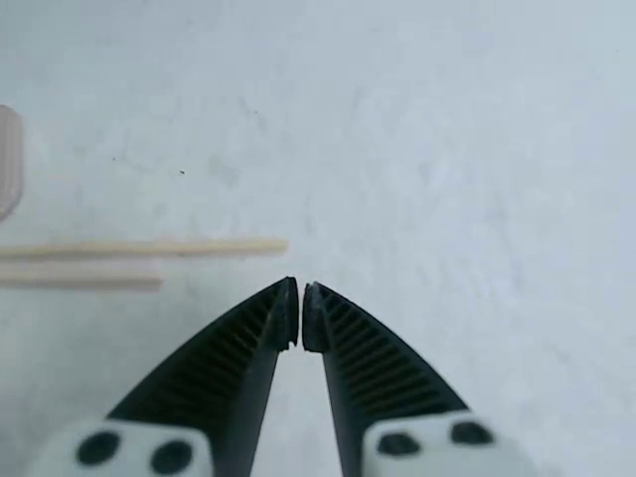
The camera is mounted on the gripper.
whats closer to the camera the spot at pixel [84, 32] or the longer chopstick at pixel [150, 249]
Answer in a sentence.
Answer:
It looks like the longer chopstick at pixel [150, 249] is nearer.
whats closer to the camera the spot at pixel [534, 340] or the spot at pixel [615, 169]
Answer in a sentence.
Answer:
It looks like the spot at pixel [534, 340] is nearer.
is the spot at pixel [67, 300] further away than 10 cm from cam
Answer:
Yes.
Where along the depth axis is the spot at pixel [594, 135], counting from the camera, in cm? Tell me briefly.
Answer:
About 23.6 cm from the camera.
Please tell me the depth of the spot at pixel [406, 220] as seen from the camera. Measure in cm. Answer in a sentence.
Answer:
It's 21.7 cm away.
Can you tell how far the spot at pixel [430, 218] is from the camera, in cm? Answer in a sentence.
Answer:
Its depth is about 21.7 cm.
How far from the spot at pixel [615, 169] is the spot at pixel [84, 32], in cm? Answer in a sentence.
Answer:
It's about 30.6 cm.
